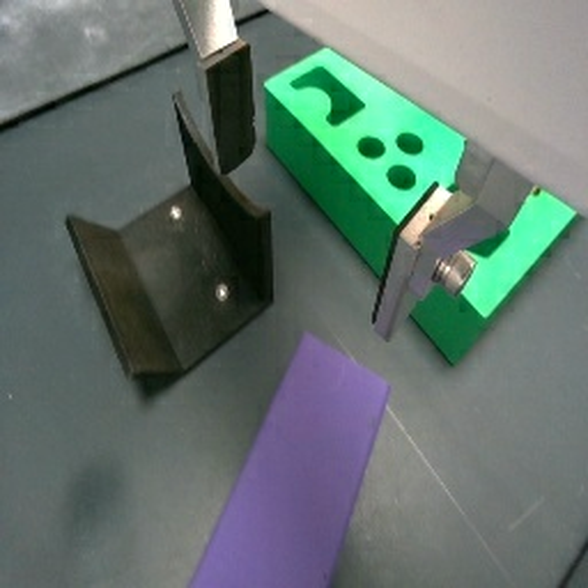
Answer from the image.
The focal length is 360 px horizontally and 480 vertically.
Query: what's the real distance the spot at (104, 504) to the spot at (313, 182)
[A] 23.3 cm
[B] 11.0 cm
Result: [A] 23.3 cm
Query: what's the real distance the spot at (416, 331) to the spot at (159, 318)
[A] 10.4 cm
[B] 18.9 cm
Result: [B] 18.9 cm
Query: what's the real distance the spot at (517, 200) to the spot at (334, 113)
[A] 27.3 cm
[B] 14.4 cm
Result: [A] 27.3 cm
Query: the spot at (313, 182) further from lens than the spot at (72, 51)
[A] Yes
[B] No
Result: [B] No
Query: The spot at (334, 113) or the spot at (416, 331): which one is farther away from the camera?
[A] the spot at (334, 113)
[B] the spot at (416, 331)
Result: [A] the spot at (334, 113)
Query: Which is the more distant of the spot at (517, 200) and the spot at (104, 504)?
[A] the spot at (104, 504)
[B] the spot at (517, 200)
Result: [A] the spot at (104, 504)
